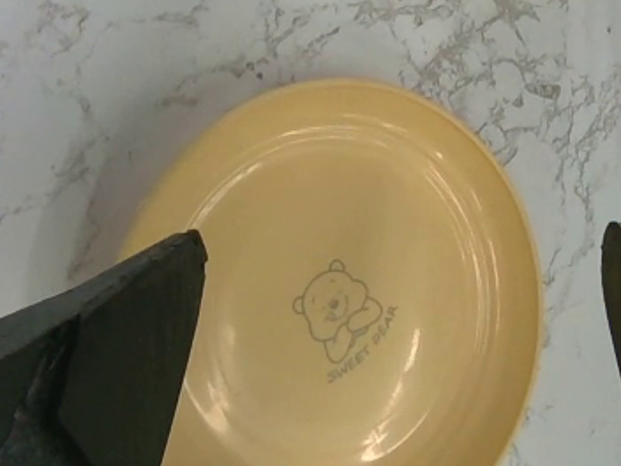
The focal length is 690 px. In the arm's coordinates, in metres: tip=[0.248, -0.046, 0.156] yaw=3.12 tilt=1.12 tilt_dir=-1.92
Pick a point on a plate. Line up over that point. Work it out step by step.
Plate: at (364, 360)
Going straight down, the gripper lands at: (197, 255)
Gap right in the picture ≈ 0.074 m
Gap up in the picture ≈ -0.045 m
Picture right, in the arm's axes = (cos(yaw), sin(yaw)) = (cos(3.12), sin(3.12)) = (-1.000, 0.022)
Picture up, in the arm's axes = (-sin(yaw), cos(yaw)) = (-0.022, -1.000)
Move = gap right × picture right + gap up × picture up = 0.074 × (-1.000, 0.022) + (-0.045) × (-0.022, -1.000) = (-0.073, 0.047) m
Target = tip + move = (0.248, -0.046) + (-0.073, 0.047) = (0.175, 0.001) m
Distance to move = √((-0.073)² + 0.047²) = 0.087 m
Lined up before moving (within 0.02 m)? 0.087 ≥ 0.02, so no
